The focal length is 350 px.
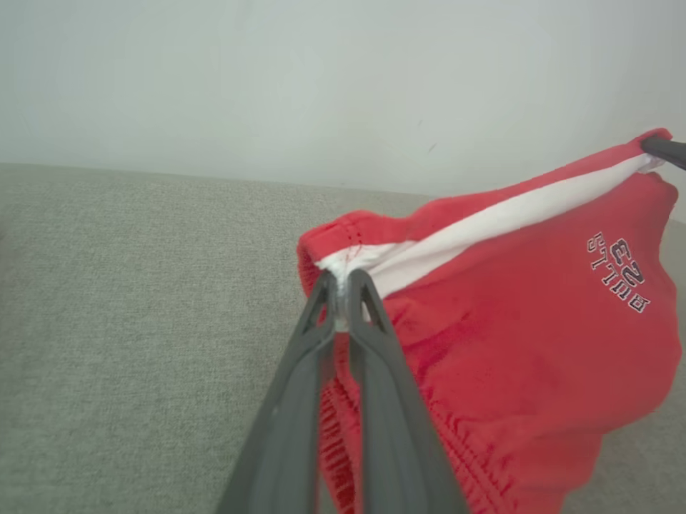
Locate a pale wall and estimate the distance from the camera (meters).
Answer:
[309, 85], 0.426 meters

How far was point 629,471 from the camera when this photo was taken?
182 mm

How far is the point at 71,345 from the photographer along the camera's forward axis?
16.2 centimetres

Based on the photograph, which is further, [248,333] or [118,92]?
[118,92]

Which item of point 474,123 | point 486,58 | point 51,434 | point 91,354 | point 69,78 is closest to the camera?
point 51,434

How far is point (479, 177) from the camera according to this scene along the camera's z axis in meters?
0.560

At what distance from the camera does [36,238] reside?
8.34 inches

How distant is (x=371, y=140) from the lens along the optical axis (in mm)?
485

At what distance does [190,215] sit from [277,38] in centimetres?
24.9

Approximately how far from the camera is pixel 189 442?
0.465 feet

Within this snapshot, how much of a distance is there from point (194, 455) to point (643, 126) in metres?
0.759

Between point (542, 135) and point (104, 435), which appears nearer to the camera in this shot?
point (104, 435)

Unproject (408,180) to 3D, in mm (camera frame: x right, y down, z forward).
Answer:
(99, -117, 534)

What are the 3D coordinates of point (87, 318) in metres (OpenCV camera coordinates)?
(-0.134, 0.032, 0.175)

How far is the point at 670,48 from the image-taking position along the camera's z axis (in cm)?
49.4

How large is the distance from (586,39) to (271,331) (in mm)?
561

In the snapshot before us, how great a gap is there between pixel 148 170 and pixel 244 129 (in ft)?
0.440

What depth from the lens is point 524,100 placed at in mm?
497
